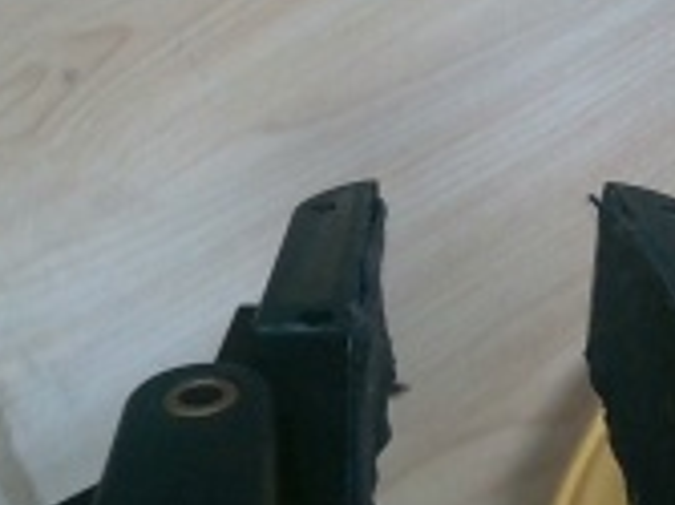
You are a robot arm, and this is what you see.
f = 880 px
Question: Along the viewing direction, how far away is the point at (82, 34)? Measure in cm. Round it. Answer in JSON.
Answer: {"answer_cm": 26}

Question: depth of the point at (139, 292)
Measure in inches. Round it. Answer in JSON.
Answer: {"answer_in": 9}

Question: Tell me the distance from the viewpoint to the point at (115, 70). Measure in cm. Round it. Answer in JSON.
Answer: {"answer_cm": 25}

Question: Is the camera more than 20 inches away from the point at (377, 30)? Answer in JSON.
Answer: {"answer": false}

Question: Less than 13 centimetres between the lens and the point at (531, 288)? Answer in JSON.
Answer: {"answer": false}

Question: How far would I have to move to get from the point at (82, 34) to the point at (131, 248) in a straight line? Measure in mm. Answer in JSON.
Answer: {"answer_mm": 69}

